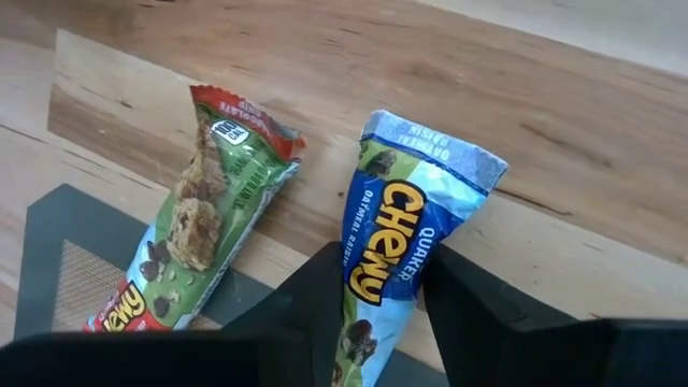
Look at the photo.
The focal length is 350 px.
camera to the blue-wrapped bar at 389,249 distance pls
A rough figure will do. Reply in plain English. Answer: 0.09 m.
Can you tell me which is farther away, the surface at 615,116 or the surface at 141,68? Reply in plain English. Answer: Probably the surface at 141,68.
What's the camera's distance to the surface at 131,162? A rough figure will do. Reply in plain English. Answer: It's 0.14 m away.
